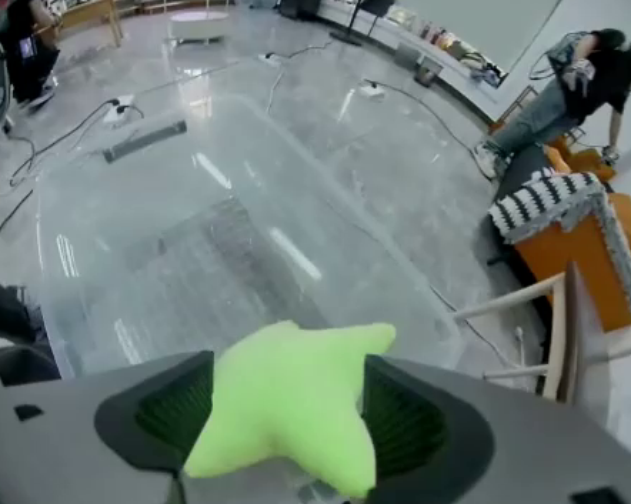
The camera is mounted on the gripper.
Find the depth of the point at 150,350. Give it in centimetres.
Depth: 38 cm.
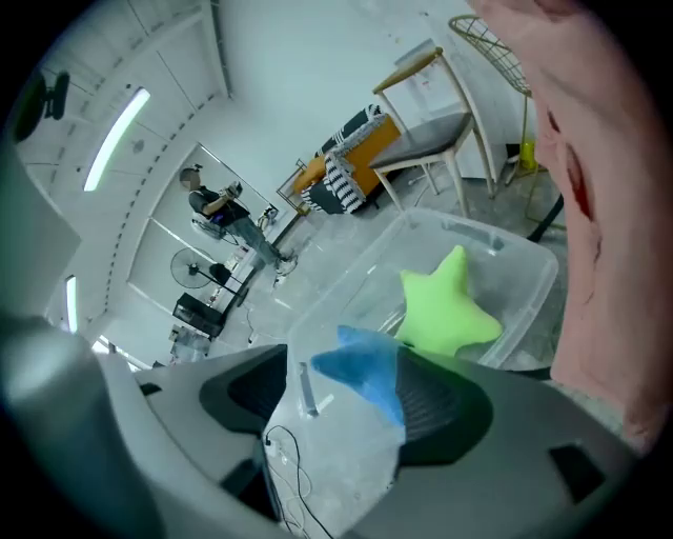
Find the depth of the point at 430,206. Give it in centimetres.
Depth: 81 cm.
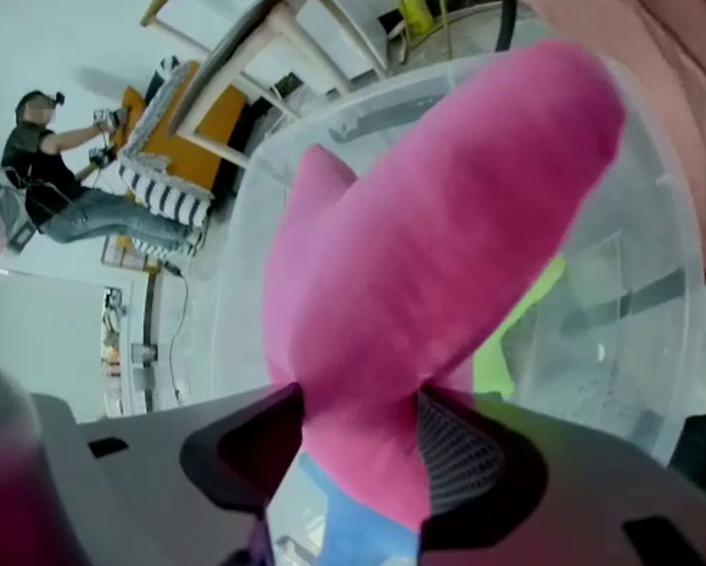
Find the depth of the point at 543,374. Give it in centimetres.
Depth: 25 cm.
